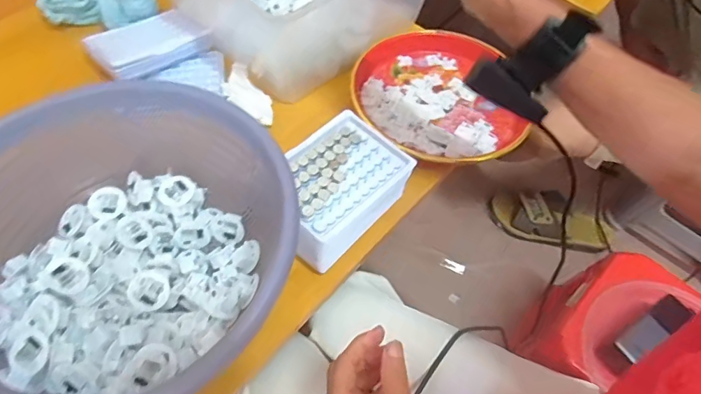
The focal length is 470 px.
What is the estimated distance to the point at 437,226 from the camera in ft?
3.529

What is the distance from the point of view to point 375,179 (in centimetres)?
45.9

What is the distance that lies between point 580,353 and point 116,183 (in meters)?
0.637

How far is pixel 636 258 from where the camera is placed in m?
0.748

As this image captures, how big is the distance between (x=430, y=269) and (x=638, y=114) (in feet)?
2.302

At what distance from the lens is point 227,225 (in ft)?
1.514

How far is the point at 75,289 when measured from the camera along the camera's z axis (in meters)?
0.396

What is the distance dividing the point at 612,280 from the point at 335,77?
1.689ft

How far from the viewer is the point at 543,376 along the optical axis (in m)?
0.496

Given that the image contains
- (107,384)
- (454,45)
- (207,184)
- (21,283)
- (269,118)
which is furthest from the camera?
(454,45)

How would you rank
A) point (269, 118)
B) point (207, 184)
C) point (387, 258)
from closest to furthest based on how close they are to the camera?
point (207, 184), point (269, 118), point (387, 258)

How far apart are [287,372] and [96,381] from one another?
0.183m

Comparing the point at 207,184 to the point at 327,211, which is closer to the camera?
the point at 327,211

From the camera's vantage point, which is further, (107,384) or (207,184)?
(207,184)

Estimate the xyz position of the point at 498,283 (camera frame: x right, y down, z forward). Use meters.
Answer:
(0.311, 0.183, 1.000)

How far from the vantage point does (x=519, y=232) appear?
1.058m

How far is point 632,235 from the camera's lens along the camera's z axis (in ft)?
3.485

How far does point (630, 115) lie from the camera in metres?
0.353

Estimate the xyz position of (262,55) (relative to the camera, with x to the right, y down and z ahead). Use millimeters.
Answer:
(-106, -171, 575)

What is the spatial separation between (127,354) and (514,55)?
387mm

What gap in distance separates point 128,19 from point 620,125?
1.938 ft

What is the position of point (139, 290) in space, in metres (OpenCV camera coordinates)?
(-0.176, 0.078, 0.395)

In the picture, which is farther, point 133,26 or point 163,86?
point 133,26
